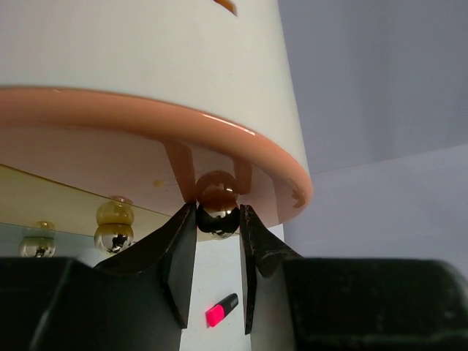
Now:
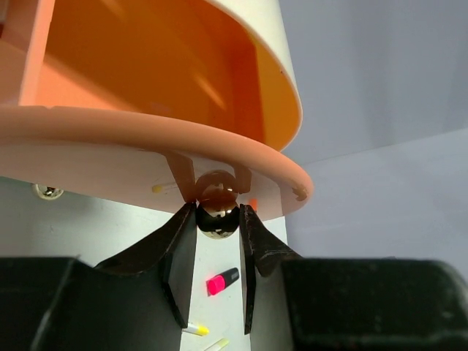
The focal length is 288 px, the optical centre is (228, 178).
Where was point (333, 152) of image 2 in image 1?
[332, 165]
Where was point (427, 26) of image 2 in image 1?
[432, 49]
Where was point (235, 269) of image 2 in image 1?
[234, 295]
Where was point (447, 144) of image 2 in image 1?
[447, 159]
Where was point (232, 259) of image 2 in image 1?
[231, 284]
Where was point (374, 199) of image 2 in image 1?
[373, 213]
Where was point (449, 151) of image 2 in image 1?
[449, 166]
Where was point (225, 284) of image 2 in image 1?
[224, 313]
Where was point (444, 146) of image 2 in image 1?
[445, 161]
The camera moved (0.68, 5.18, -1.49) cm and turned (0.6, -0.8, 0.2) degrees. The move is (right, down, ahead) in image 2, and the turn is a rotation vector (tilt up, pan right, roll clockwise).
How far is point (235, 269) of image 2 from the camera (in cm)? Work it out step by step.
In image 1: (234, 295)
Lens distortion: small
With the camera's turn undone = (234, 295) rotated by (-0.6, 0.8, -0.2) degrees = (238, 299)
Disparity in y = 299 - 269 = 30 px
Pixels from centre = 299 - 178 = 121 px
Depth = (focal length × move down - pixels from centre × move ahead) / disparity = (288 × 5.18 - 121 × (-1.49)) / 30 = (1491.84 - (-180.29)) / 30 = 1672.13 / 30 = 55.7 cm
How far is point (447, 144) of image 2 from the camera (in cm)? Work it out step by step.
In image 1: (447, 159)
Lens distortion: small
With the camera's turn undone = (447, 159) rotated by (-0.6, 0.8, -0.2) degrees = (453, 161)
Disparity in y = 161 - 144 = 17 px
Pixels from centre = 161 - 178 = -17 px
Depth = (focal length × move down - pixels from centre × move ahead) / disparity = (288 × 5.18 - (-17) × (-1.49)) / 17 = (1491.84 - 25.33) / 17 = 1466.51 / 17 = 86.3 cm
